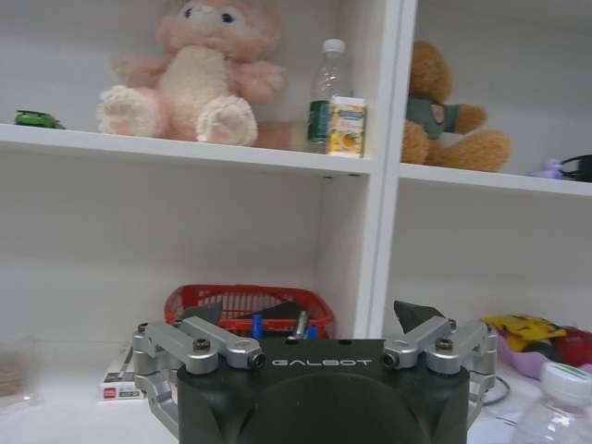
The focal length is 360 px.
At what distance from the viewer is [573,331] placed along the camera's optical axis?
2.225 ft

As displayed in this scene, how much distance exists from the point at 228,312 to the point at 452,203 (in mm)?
492

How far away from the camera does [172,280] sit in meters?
0.660

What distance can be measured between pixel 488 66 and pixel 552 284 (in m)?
0.491

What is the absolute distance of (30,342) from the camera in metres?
0.617

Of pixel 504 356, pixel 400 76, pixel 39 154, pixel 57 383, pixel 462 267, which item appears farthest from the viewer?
pixel 462 267

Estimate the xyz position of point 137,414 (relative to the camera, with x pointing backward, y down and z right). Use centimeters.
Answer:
(-45.8, 24.3, -19.7)

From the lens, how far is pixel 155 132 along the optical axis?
1.512 ft

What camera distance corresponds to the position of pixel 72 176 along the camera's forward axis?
61.5 centimetres

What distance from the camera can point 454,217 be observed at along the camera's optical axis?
738mm

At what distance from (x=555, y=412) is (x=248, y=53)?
1.807ft

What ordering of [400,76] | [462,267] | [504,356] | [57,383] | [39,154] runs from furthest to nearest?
[462,267] > [504,356] > [39,154] > [57,383] > [400,76]

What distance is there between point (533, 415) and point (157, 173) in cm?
60.4

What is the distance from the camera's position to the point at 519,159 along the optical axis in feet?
2.453

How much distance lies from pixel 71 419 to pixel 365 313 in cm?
38.7

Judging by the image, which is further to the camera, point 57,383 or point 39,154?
point 39,154

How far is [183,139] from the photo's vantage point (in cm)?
50.5

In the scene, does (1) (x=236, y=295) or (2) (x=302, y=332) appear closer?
(2) (x=302, y=332)

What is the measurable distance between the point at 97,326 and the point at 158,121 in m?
0.407

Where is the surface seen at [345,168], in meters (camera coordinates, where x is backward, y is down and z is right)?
(-0.446, -0.069, 0.066)

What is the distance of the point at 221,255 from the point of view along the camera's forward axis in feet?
2.198

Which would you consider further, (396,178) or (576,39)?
(576,39)

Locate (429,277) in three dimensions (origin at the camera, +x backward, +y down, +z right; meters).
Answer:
(-0.746, 0.108, 0.284)
